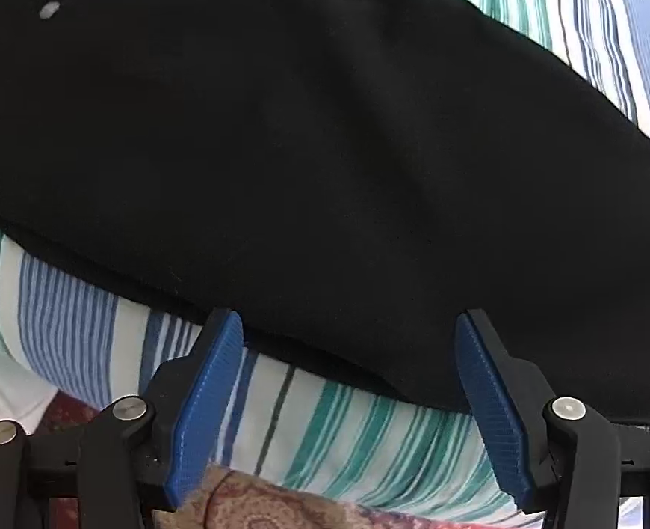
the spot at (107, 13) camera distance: 18.2 centimeters
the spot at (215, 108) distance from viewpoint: 19.1 centimeters
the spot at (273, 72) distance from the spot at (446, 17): 11.1 centimeters
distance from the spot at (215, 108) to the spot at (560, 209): 17.1 centimeters
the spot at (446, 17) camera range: 23.1 centimeters
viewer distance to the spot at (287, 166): 19.3 centimeters
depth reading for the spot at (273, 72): 20.4 centimeters
